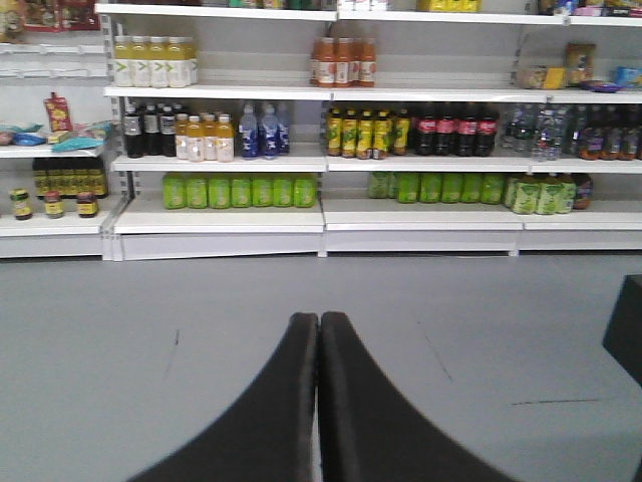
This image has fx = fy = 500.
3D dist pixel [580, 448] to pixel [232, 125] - 1.67 m
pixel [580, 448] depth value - 1.30 m
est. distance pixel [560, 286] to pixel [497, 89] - 0.91 m
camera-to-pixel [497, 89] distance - 2.25 m
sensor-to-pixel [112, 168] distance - 2.11 m
